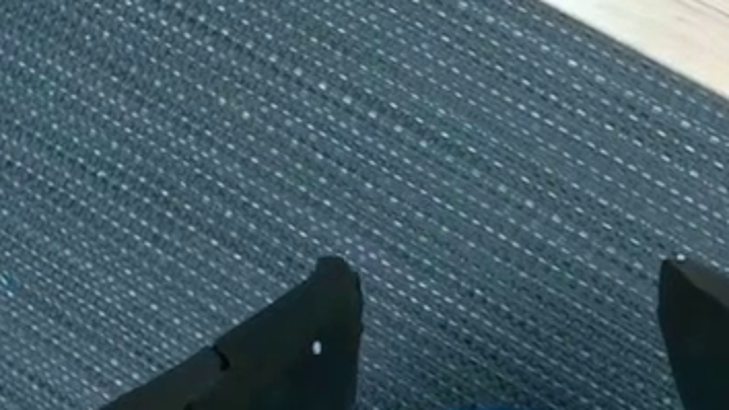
Weighing the spot at (219, 139) against the spot at (649, 153) for camera distance, the nearer is the spot at (649, 153).
Weighing the spot at (262, 320) against the spot at (629, 227) for camera distance, the nearer is the spot at (262, 320).
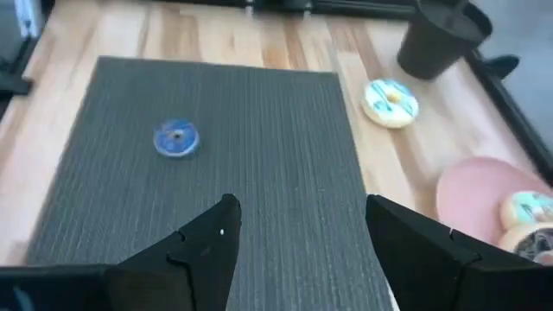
Weighing the spot at (111, 27) against the spot at (257, 229) for camera distance, the nearer is the spot at (257, 229).
Weighing the spot at (50, 101) against the spot at (437, 227) for camera distance, the nearer is the spot at (437, 227).
